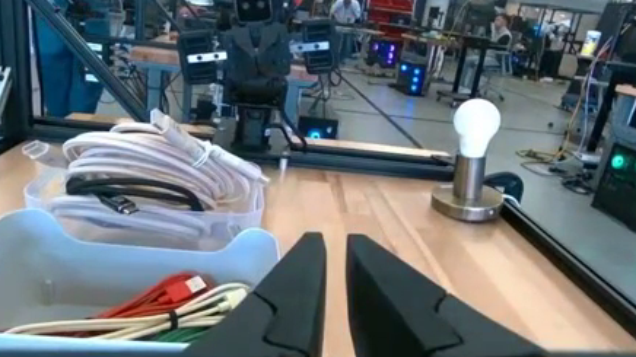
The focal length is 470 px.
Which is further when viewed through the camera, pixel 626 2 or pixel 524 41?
pixel 524 41

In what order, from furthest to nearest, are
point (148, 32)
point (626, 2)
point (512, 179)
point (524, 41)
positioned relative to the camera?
1. point (524, 41)
2. point (626, 2)
3. point (148, 32)
4. point (512, 179)

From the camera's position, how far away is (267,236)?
1.176ft

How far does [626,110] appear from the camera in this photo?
3.675 meters

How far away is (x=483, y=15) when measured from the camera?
475.2 cm

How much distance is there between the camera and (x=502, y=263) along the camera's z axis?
0.550 meters

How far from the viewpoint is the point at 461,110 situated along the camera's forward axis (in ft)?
2.095

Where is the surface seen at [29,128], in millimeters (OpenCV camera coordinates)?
(-440, -76, 698)

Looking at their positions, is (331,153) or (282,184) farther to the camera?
(331,153)

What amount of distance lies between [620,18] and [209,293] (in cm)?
470.8

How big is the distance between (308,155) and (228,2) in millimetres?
280

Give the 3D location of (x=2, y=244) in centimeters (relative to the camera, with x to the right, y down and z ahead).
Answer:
(-21.6, 4.5, 31.3)

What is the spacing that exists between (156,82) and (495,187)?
1513 millimetres

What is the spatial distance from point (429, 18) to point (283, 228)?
4.800 metres

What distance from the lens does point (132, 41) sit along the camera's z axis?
1.939 meters

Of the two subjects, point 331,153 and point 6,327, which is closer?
point 6,327

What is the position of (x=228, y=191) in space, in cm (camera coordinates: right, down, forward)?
(-7.5, 1.1, 39.3)

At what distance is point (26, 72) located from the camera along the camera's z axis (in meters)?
0.671

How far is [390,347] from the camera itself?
78 mm

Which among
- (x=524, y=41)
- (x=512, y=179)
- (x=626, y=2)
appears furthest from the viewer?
(x=524, y=41)

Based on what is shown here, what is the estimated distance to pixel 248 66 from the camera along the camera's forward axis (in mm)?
575

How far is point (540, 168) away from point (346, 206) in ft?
13.265

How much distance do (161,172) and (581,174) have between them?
4.068 metres
